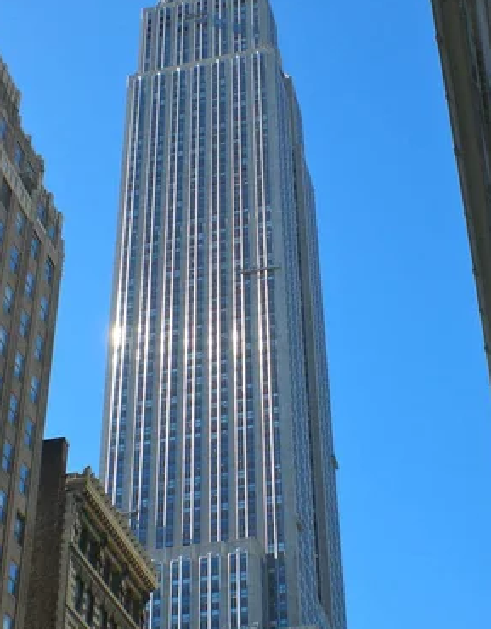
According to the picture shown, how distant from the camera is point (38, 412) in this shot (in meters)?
68.0

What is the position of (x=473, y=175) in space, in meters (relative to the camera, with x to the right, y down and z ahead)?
(7.60, -4.62, 37.74)

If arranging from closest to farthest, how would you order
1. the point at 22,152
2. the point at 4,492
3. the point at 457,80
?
the point at 457,80, the point at 4,492, the point at 22,152

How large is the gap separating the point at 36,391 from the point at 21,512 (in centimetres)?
877

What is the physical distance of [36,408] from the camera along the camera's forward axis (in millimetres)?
67833

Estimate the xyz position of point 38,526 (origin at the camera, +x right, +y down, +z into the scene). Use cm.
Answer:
(-1212, 1236, 6532)

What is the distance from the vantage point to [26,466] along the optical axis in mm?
64296

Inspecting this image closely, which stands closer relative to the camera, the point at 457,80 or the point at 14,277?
the point at 457,80

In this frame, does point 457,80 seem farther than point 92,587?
No

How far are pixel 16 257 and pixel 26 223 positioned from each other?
3.41 metres

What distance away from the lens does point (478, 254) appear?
41669 millimetres

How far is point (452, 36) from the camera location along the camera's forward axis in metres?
33.9

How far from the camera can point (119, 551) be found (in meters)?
72.8

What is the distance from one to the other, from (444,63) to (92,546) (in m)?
44.1

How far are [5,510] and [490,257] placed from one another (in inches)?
1260

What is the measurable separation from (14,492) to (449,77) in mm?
37197

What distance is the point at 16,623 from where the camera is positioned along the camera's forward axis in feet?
191

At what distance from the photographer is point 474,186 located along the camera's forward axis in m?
38.2

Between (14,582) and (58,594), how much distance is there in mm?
3330

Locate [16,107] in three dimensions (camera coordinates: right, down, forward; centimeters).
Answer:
(-1534, -1380, 7502)

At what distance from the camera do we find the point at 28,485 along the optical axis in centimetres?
6404

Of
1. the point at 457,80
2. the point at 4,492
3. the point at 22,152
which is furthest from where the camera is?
the point at 22,152
